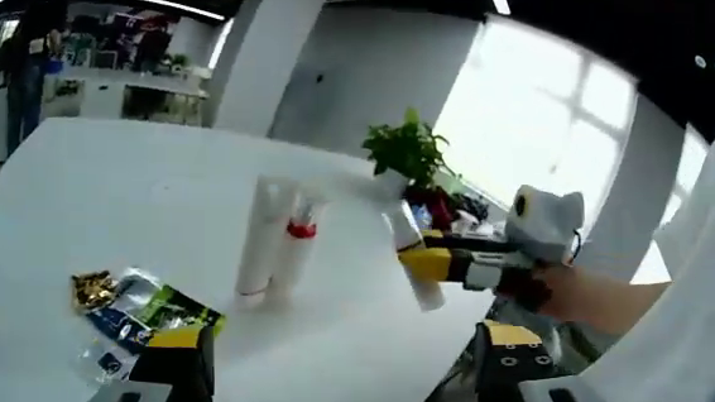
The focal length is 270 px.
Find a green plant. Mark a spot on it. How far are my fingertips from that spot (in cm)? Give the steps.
Where the fingertips would meet: pixel (331, 316), depth ≈ 12.4 cm
Green plant: pixel (404, 148), depth ≈ 102.4 cm
Ahead = object depth − fingertip depth = 102.4 − 12.4 = 90.0 cm
Right of the fingertips ≈ 27.6 cm
Down from the fingertips ≈ -30.7 cm
Straight-line distance = √(ahead² + right² + down²) = √(90.0² + 27.6² + (-30.7)²) = 99.0 cm
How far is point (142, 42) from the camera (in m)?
2.346
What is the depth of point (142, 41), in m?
2.335
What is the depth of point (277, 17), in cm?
211.2
